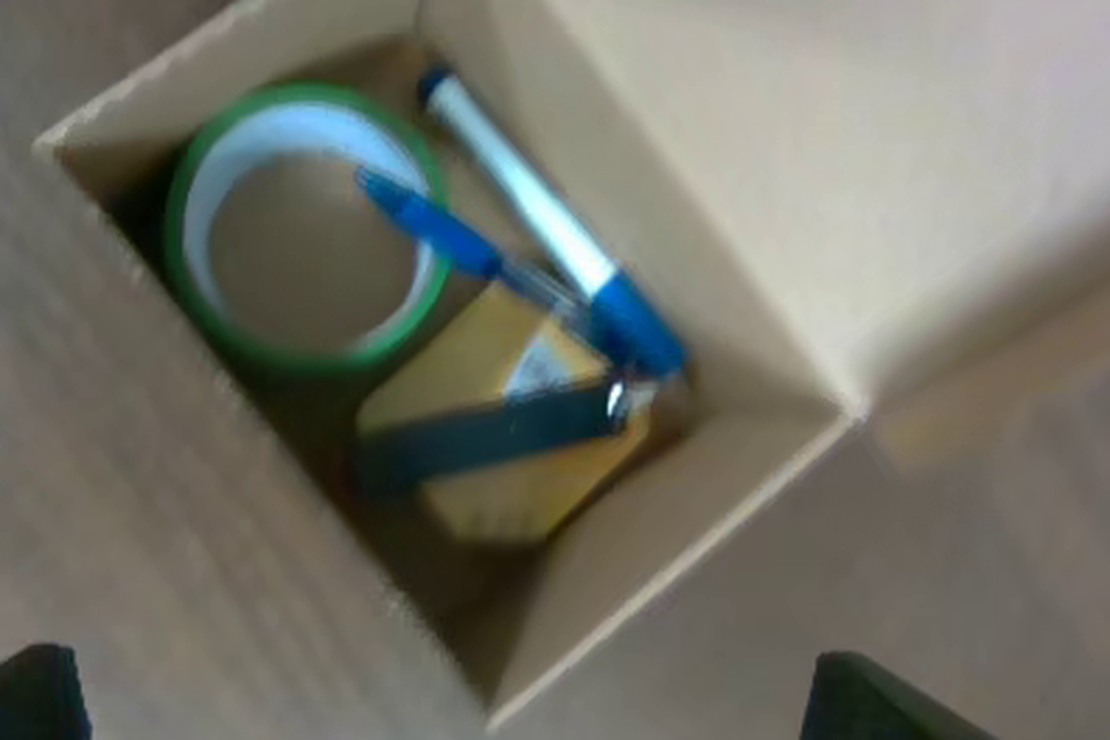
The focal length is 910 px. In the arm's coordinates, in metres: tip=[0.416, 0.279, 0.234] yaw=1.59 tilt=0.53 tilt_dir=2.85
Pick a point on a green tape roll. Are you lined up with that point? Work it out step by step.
Green tape roll: pixel (298, 119)
Spot straight below the gripper: (336, 499)
Offset right in the picture ≈ -0.017 m
Offset up in the picture ≈ 0.128 m
Picture right, in the arm's axes = (cos(yaw), sin(yaw)) = (cos(1.59), sin(1.59)) = (-0.019, 1.000)
Picture up, in the arm's axes = (-sin(yaw), cos(yaw)) = (-1.000, -0.019)
Move = offset right × picture right + offset up × picture up = -0.017 × (-0.019, 1.000) + 0.128 × (-1.000, -0.019) = (-0.128, -0.019) m
Target = tip + move = (0.416, 0.279) + (-0.128, -0.019) = (0.288, 0.260) m
Length of the move = √((-0.128)² + (-0.019)²) = 0.129 m
Lined up (within 0.02 m)? 0.129 ≥ 0.02, so no
